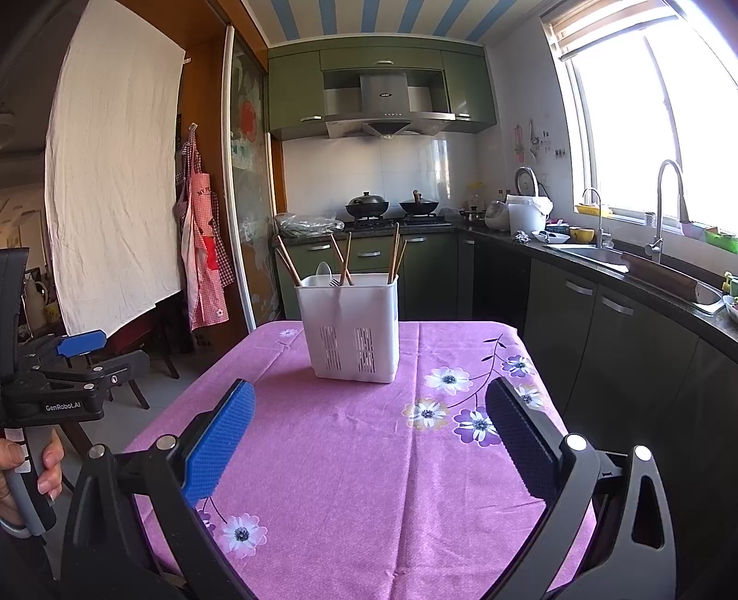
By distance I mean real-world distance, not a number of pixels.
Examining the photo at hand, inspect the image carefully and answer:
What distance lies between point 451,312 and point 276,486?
1.98m

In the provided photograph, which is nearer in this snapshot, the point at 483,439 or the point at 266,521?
the point at 266,521

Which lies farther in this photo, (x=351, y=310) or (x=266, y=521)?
(x=351, y=310)

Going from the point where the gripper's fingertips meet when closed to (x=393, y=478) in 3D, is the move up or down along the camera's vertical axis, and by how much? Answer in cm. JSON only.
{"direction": "down", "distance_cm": 14.6}

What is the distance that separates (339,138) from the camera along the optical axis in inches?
82.38

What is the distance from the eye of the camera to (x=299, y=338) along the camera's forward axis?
1.968 feet

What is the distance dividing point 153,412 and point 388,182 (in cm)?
245.7

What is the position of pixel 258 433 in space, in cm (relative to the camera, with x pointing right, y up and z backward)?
(-14.4, -17.2, -33.2)

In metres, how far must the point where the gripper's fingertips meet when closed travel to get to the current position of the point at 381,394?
0.29

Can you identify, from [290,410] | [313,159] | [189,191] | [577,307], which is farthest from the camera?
[313,159]

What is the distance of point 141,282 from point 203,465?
122.7 cm

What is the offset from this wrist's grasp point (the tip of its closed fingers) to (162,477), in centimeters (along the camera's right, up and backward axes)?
(-5.5, -0.9, 7.9)

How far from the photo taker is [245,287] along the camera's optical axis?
134.6cm

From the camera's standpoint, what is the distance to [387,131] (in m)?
1.90

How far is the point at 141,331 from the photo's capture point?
1421 millimetres

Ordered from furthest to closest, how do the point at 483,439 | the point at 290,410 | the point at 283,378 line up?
the point at 283,378
the point at 290,410
the point at 483,439

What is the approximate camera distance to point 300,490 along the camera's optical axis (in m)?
0.25

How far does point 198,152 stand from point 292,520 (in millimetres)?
1579

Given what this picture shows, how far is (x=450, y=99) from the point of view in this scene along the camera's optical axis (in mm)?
1676

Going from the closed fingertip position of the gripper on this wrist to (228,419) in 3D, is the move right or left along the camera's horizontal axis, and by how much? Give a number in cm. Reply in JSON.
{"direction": "left", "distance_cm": 5.1}

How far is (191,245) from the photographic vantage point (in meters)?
1.17

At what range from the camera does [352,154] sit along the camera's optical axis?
2142 mm

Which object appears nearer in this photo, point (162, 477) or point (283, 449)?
point (162, 477)

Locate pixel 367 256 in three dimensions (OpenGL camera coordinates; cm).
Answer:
(0.8, 32.3, -191.0)

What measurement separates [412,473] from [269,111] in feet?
7.38

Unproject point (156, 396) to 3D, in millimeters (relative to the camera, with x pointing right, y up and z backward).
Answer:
(-1426, -625, -1466)

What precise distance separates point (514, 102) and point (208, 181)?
2.11 metres
